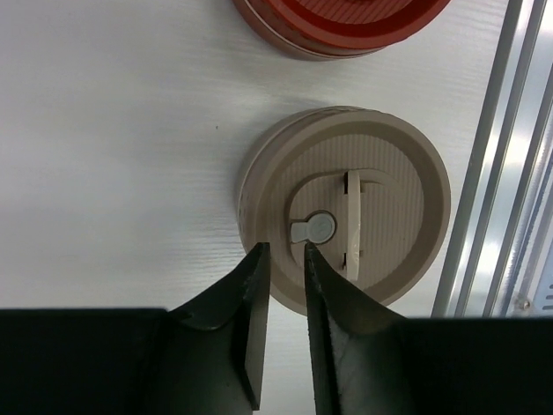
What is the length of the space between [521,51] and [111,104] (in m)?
0.274

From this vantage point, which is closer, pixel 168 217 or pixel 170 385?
pixel 170 385

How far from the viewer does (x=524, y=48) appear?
0.236 m

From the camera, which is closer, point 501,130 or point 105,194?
point 105,194

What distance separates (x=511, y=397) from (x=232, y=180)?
20.1 centimetres

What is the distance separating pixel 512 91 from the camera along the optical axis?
0.244m

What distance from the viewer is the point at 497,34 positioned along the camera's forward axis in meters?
0.230

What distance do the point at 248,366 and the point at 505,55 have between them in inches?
10.66

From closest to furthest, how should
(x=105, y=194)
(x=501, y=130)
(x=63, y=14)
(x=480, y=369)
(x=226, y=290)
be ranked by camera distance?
1. (x=480, y=369)
2. (x=226, y=290)
3. (x=63, y=14)
4. (x=105, y=194)
5. (x=501, y=130)

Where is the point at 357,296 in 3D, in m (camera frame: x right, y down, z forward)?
(0.021, 0.023, 0.087)

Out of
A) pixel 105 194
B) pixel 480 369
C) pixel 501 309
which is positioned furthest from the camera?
pixel 501 309

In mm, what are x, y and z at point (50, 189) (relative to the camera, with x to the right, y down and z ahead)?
(-131, -10, 200)

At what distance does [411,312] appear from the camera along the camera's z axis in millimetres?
284

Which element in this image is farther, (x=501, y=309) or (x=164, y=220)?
(x=501, y=309)

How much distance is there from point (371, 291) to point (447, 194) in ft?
0.225

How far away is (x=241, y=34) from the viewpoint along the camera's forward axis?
0.198 meters

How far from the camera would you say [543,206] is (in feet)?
0.914

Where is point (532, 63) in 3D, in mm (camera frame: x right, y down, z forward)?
(184, -103, 241)

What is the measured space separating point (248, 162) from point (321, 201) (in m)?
0.066

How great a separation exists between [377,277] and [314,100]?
0.377 feet

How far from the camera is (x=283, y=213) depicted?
0.562 ft

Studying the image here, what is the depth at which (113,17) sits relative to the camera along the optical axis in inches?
7.18

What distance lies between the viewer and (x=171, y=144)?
0.207 meters
